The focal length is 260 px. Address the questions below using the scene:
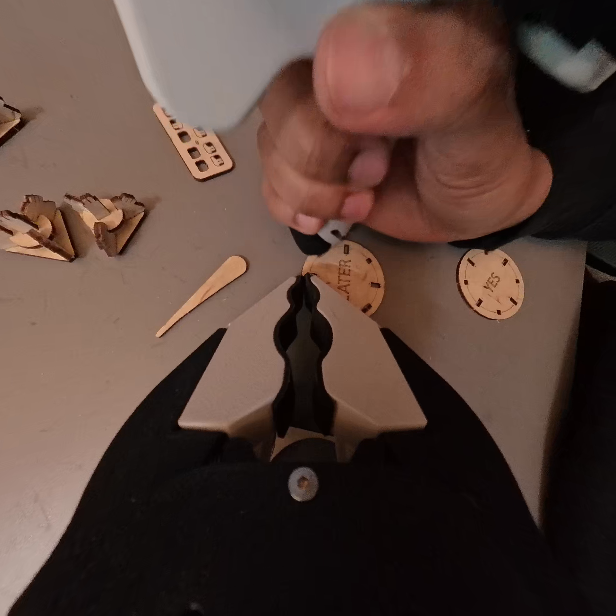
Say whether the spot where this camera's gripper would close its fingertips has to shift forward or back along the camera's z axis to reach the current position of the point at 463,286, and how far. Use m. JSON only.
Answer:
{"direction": "forward", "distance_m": 0.022}

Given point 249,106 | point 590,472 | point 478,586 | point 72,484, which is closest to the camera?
point 478,586

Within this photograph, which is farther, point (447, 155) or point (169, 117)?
point (169, 117)

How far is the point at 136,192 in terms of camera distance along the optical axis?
14.4cm

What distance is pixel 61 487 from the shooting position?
114 millimetres

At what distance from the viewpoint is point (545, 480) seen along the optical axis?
0.531 ft

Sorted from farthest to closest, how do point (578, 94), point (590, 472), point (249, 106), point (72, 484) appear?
1. point (590, 472)
2. point (72, 484)
3. point (578, 94)
4. point (249, 106)

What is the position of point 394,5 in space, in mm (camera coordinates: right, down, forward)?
(16, -56, 48)

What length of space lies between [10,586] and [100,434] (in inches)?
2.39

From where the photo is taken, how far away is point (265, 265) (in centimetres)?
15.2

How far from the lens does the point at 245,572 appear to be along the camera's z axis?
4.0 cm

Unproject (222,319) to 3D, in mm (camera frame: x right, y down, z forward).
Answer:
(-47, 6, 141)

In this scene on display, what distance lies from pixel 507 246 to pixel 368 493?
0.22m

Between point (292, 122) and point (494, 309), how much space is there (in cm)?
17.5

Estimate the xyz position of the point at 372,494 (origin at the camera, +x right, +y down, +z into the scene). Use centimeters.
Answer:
(1.2, 3.5, 4.9)

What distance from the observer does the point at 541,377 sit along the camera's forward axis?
0.578 feet

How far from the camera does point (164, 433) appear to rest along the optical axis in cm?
6.2

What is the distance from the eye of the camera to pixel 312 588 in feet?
0.13

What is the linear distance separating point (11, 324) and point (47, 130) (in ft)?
0.35

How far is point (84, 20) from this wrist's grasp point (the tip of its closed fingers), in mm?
208

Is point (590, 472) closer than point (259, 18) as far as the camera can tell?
No

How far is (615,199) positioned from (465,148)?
0.458 ft

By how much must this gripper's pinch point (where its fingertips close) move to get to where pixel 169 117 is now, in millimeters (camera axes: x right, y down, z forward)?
(-82, -98, 0)

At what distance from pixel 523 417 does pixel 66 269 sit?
0.916 ft

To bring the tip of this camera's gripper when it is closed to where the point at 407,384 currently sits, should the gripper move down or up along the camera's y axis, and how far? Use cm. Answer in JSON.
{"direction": "down", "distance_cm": 3.7}

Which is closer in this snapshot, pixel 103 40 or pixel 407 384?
pixel 407 384

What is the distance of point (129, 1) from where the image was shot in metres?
0.04
